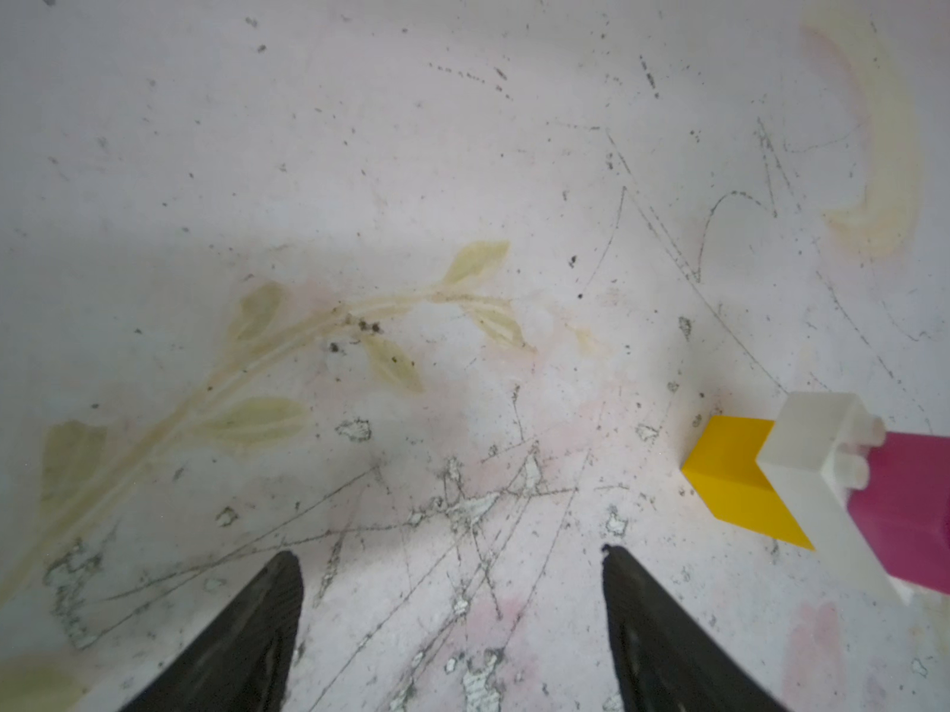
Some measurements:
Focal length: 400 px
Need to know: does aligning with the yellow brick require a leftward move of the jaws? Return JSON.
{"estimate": false}

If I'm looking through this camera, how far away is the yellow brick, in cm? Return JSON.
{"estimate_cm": 15.8}

